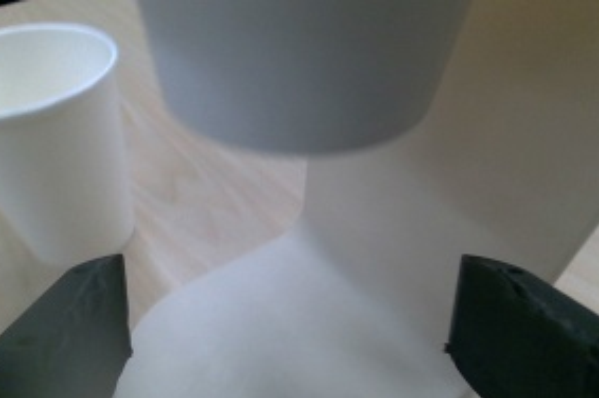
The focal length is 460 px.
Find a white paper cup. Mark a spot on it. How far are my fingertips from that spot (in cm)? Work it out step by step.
Where the fingertips would meet: at (285, 280), depth ~ 11.2 cm
White paper cup: at (13, 94), depth ~ 21.2 cm
Forward = object depth - fingertip depth = 21.2 - 11.2 = 10.0 cm
Right of the fingertips ~ -11.8 cm
Down from the fingertips ~ -8.0 cm
Distance = sqrt(forward**2 + right**2 + down**2) = sqrt(10.0**2 + (-11.8)**2 + (-8.0)**2) = 17.4 cm
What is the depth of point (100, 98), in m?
0.176
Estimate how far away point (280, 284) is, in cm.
20.1
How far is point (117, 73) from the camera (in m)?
0.363
